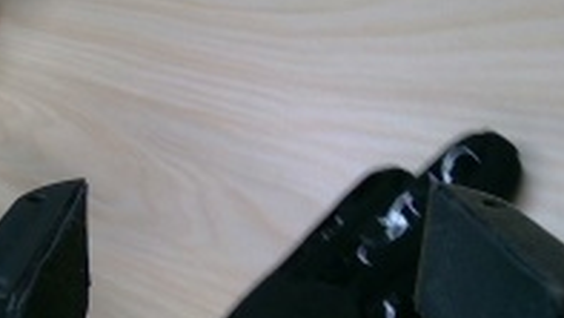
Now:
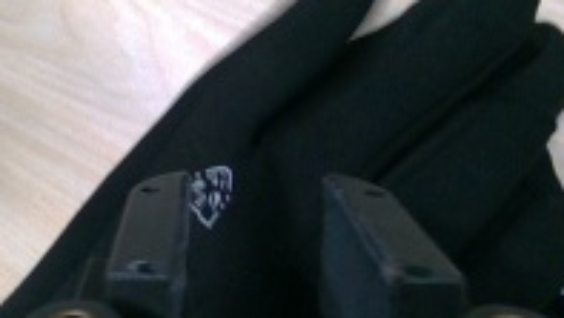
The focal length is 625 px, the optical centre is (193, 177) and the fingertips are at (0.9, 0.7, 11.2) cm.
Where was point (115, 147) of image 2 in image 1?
[186, 291]
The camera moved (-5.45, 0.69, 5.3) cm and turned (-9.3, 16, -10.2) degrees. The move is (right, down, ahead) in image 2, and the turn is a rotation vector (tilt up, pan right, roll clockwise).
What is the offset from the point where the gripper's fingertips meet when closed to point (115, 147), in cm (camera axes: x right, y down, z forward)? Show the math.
Same point in image 1: (186, 291)
Lens distortion: small
With the camera's turn undone = (186, 291) rotated by (9.3, -16, 10.2) degrees = (-4, 172)
Parallax in x = -4 - 115 = -119 px
Pixels from centre = -4 - 193 = -197 px
Depth = (focal length * move right - pixels from centre * move ahead) / parallax = (625 * (-5.45) - (-197) * 5.3) / (-119) = (-3406.25 - (-1044.1)) / (-119) = -2362.15 / (-119) = 19.9 cm
Right of the camera = (x - centre x) * depth / focal length = (115 - 193) * 19.9 / 625 = -2.5 cm
Down from the camera = (y - centre y) * depth / focal length = (147 - 177) * 19.9 / 625 = -1.0 cm
Offset = (right, down, depth) - fingertips = (-2.5, -1.0, 19.9) - (0.9, 0.7, 11.2) = (-3.4, -1.7, 8.7) cm
Is that point where the fingertips would close? no
